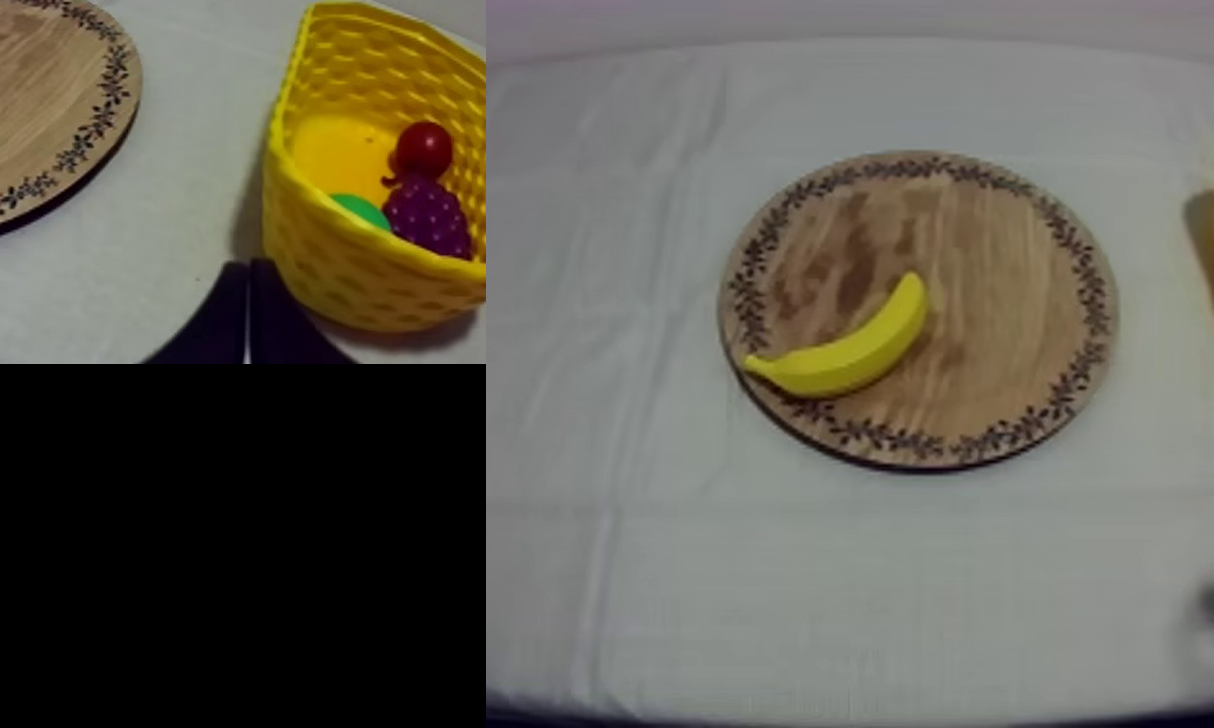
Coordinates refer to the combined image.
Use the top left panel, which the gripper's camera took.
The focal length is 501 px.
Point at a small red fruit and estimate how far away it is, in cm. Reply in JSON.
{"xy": [422, 147], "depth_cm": 36.1}
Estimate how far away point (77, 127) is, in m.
0.330
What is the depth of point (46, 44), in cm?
39.5
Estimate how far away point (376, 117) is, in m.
0.411
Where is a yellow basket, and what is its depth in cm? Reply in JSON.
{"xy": [400, 273], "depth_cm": 22.0}
